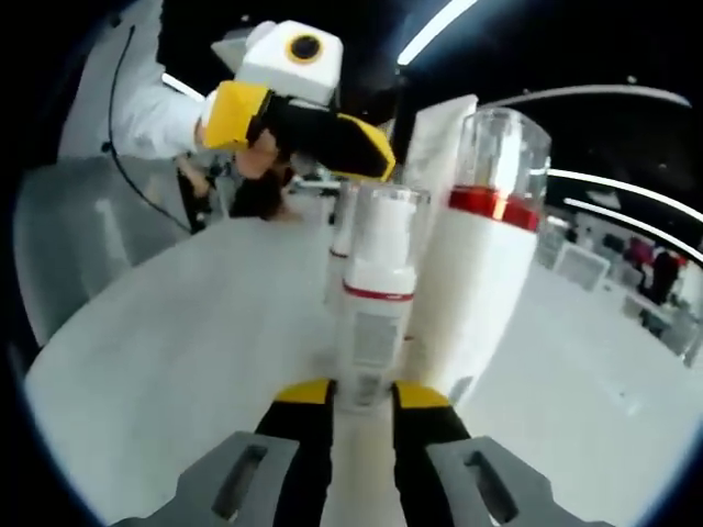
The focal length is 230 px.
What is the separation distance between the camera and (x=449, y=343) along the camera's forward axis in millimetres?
97

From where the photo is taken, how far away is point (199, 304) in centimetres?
18.7

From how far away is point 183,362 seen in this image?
117 millimetres

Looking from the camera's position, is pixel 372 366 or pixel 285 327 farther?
pixel 285 327

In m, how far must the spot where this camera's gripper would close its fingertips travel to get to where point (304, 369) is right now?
0.06

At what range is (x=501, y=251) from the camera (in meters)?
0.08

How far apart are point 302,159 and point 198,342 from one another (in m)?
0.15

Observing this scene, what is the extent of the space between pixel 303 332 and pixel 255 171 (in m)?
0.14

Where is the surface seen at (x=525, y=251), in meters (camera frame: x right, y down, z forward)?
(0.068, -0.010, 0.082)

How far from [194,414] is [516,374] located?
0.796 feet

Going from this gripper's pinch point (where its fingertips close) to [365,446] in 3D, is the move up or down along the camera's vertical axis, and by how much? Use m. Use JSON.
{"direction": "down", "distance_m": 0.035}

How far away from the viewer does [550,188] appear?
3294mm

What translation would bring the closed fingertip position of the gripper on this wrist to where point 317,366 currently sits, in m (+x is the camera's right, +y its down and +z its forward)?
(-0.044, 0.009, 0.025)

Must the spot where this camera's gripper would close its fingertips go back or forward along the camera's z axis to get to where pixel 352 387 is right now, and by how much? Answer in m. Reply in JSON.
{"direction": "back", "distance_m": 0.033}

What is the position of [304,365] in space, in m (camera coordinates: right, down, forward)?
(-0.042, 0.064, 0.151)

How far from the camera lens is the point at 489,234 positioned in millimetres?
80

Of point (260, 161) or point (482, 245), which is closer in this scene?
point (482, 245)

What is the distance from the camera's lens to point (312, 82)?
12.5 cm

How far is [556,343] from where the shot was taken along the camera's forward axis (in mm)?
217

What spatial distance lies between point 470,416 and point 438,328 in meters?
0.08

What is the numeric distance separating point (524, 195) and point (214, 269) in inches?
13.00

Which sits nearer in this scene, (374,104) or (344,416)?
(344,416)

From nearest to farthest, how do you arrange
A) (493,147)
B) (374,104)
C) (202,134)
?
(493,147) → (202,134) → (374,104)

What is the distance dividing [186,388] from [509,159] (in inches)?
8.28

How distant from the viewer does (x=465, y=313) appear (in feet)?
0.30

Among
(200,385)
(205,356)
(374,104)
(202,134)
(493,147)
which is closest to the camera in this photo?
(493,147)

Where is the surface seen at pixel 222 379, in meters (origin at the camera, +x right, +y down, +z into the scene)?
(-0.092, 0.067, 0.118)
